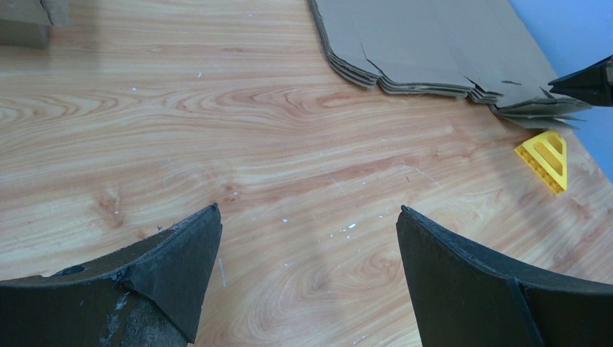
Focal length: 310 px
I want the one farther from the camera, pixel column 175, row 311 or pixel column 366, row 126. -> pixel column 366, row 126
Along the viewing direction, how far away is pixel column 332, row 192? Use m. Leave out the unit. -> 0.320
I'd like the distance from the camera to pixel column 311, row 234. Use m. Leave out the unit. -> 0.290
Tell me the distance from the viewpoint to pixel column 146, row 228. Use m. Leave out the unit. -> 0.238
